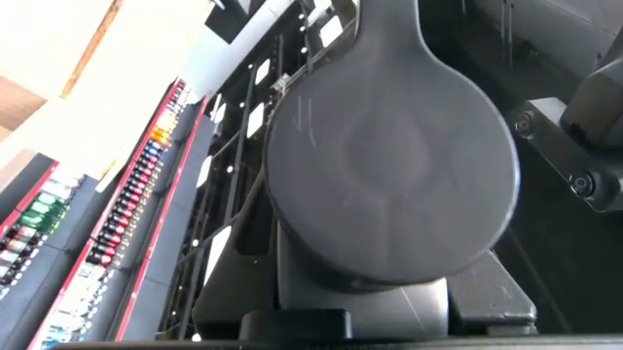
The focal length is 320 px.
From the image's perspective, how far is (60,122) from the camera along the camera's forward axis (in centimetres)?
78.5

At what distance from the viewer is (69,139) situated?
32.25 inches

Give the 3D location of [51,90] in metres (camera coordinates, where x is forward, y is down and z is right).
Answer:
(0.725, -0.189, -0.594)

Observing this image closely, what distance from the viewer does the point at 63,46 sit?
2.183ft

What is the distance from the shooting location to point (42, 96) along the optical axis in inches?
28.34

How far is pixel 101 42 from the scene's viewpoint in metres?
0.667

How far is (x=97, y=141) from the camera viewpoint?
0.842m

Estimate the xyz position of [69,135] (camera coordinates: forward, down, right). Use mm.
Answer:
(813, -96, -619)

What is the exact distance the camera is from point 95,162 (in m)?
0.871

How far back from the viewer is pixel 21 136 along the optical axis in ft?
2.001

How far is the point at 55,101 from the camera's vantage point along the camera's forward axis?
71.8cm

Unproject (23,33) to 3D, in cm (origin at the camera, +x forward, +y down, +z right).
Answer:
(64.5, -28.5, -58.2)
